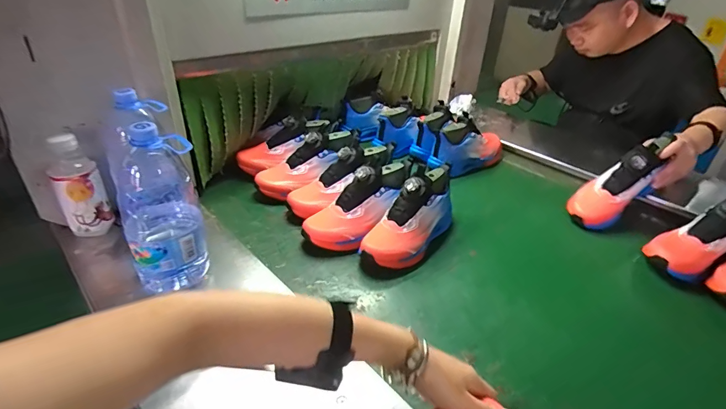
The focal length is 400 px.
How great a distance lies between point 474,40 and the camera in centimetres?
120.8

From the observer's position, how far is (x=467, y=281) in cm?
71.1

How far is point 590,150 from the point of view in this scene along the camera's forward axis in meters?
1.231

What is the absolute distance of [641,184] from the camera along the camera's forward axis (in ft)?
2.656

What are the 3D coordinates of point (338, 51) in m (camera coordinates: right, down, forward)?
(-0.058, -0.371, 0.962)

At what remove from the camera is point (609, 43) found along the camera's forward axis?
1097 millimetres

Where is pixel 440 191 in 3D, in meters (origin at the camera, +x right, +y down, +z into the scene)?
(0.150, -0.025, 0.767)

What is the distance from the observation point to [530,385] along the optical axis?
536mm

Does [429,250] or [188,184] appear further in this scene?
[429,250]

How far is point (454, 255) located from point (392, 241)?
0.448 ft

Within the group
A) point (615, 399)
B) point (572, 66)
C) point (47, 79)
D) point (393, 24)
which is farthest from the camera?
point (572, 66)

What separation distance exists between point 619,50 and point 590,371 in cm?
99.2

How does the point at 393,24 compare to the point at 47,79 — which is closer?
the point at 47,79

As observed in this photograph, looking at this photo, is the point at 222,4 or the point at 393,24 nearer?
the point at 222,4

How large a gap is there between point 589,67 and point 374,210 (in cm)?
102.2

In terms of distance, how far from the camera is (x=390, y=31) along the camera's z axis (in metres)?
1.090

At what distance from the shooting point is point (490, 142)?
1054mm

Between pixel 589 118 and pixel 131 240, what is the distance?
1271 millimetres

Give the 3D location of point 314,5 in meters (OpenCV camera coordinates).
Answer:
(-0.105, -0.425, 0.847)

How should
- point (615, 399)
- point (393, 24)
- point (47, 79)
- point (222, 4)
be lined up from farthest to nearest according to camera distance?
point (393, 24), point (222, 4), point (47, 79), point (615, 399)

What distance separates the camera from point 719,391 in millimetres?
542

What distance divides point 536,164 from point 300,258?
2.474 feet

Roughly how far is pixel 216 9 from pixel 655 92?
1.186 meters
